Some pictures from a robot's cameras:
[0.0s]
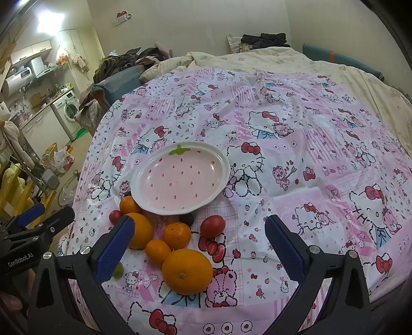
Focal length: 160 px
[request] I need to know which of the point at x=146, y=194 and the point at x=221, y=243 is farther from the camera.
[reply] the point at x=146, y=194
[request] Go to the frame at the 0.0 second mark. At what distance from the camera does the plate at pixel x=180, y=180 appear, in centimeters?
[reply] approx. 32.3 centimetres
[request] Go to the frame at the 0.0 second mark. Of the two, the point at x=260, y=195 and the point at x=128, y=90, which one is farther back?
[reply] the point at x=128, y=90
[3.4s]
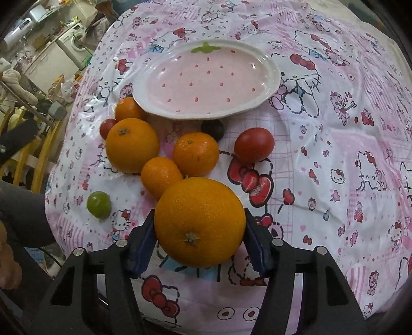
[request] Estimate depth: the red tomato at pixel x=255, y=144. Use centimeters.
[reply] approx. 13.0 centimetres
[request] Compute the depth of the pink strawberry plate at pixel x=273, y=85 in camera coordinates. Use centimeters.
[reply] approx. 15.0 centimetres
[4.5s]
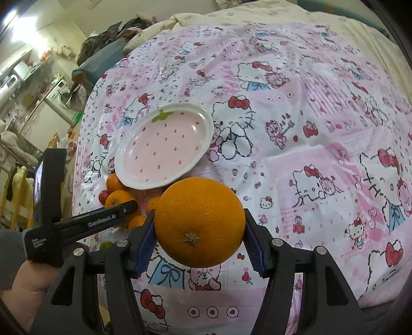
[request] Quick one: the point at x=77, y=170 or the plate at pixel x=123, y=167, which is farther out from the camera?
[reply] the point at x=77, y=170
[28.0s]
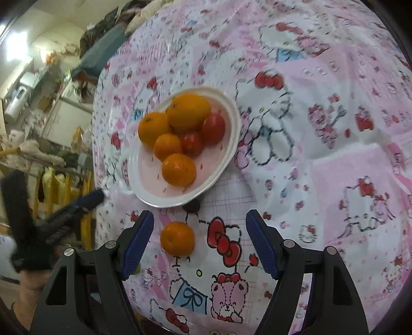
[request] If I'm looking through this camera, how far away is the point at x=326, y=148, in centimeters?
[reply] approx. 12.9 centimetres
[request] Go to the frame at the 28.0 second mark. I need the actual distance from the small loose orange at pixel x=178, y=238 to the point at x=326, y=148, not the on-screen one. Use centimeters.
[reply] approx. 19.6 centimetres
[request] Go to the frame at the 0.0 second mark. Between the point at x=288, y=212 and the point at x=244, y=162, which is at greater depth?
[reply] the point at x=244, y=162
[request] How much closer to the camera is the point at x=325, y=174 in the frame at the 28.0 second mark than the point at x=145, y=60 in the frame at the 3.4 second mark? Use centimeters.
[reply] 10.6 centimetres
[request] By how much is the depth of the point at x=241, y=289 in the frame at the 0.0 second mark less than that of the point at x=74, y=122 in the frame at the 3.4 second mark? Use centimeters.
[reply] 5.8 centimetres
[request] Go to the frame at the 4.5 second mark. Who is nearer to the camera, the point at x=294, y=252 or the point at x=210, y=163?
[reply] the point at x=294, y=252
